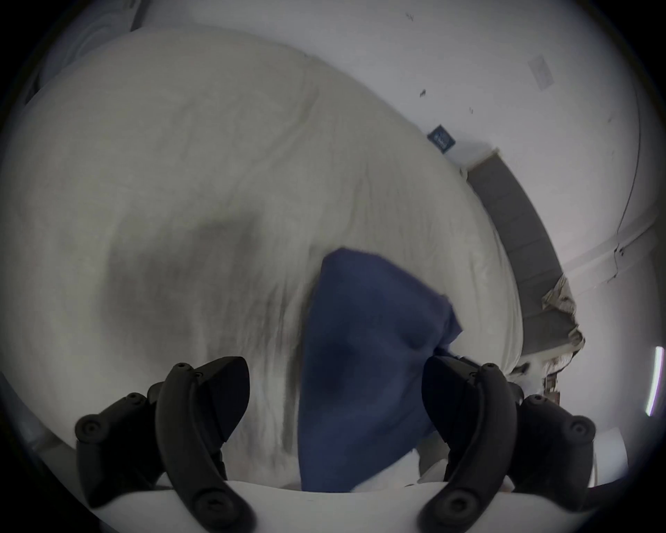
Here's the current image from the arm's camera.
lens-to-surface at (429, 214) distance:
0.367 meters
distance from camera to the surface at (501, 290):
0.556 meters
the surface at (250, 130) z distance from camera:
0.176 meters
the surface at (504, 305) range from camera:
0.542 meters
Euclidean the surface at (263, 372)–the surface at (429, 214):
0.394 meters
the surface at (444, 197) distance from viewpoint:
0.482 meters
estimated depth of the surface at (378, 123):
0.421 meters
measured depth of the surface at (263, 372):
0.118 meters
